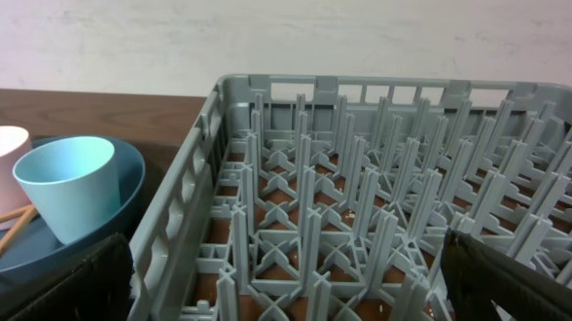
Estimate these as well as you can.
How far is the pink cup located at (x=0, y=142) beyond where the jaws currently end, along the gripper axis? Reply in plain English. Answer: Counting only the direction the gripper points, the pink cup is ahead of the jaw tips by 208 millimeters.
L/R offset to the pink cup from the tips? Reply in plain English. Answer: The lateral move that lines the hand up with the pink cup is 277 millimeters to the left.
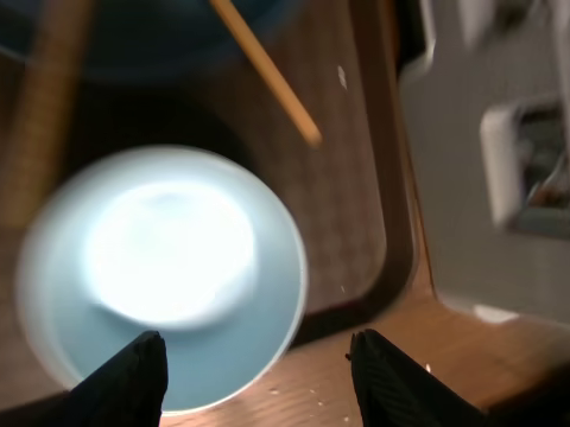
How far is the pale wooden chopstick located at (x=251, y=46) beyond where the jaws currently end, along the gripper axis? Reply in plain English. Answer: Counting only the direction the gripper points, the pale wooden chopstick located at (x=251, y=46) is ahead of the jaw tips by 101 millimeters.
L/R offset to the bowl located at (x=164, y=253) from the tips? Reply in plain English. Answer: The lateral move that lines the hand up with the bowl located at (x=164, y=253) is 49 millimeters to the left.
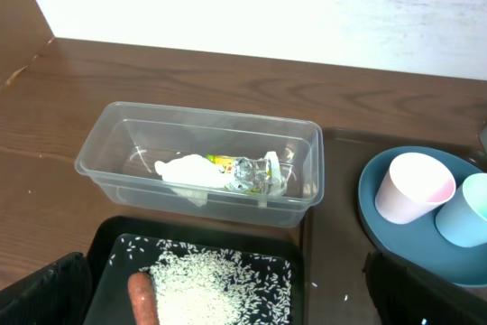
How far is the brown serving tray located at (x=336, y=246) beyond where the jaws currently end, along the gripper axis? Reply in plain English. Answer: Counting only the direction the gripper points, the brown serving tray is ahead of the jaw tips by 239 millimeters.
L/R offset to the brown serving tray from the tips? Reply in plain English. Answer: The lateral move that lines the hand up with the brown serving tray is 153 millimeters to the right.
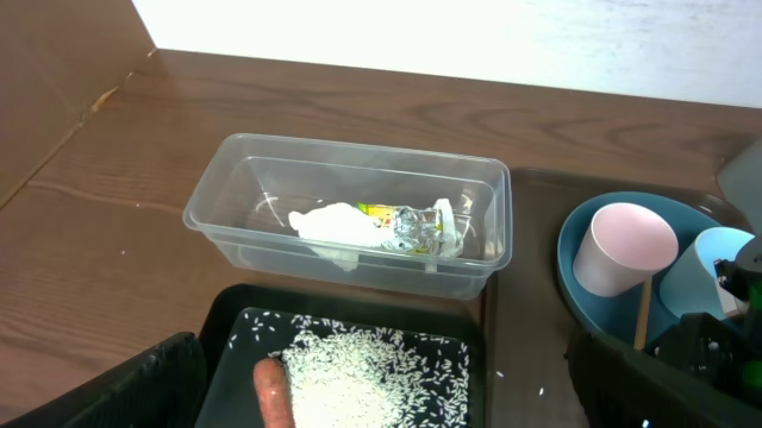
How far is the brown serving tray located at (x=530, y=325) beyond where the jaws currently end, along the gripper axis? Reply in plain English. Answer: Counting only the direction the gripper points, the brown serving tray is ahead of the jaw tips by 239 millimeters.
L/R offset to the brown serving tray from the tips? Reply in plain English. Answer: The lateral move that lines the hand up with the brown serving tray is 153 millimeters to the right.
